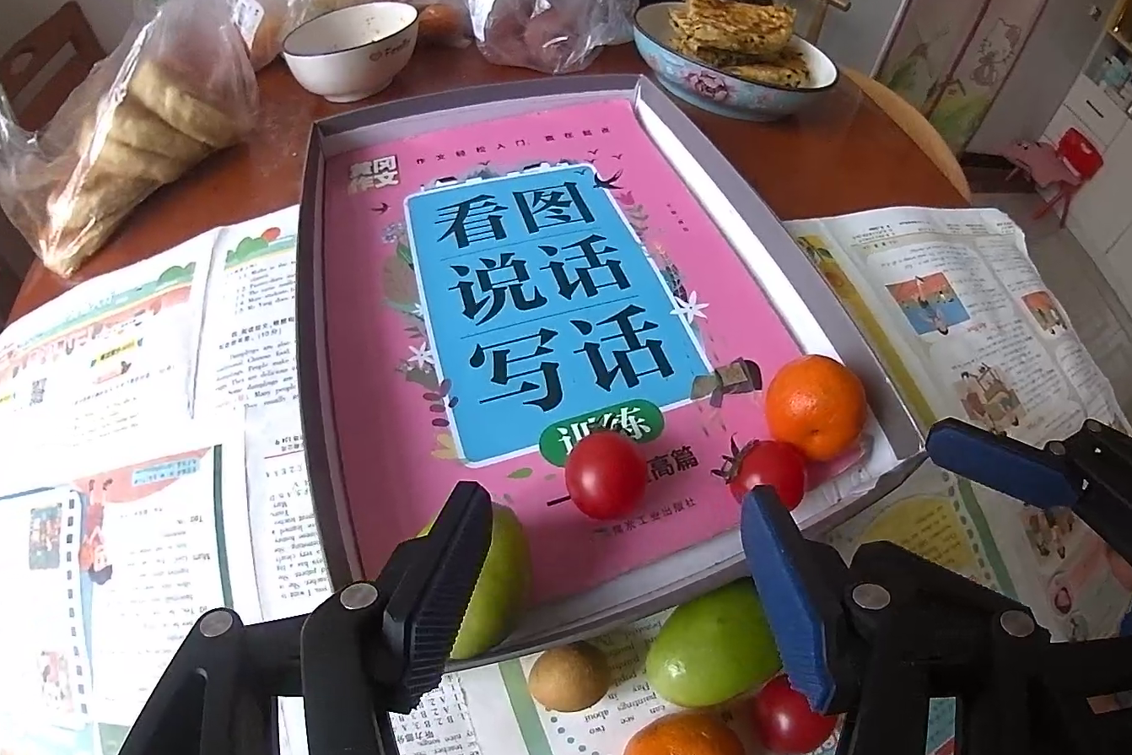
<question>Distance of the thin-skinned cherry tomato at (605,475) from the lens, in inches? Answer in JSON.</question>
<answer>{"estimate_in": 6.7}</answer>
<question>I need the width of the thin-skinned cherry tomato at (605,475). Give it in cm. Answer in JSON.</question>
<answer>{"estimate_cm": 2.9}</answer>
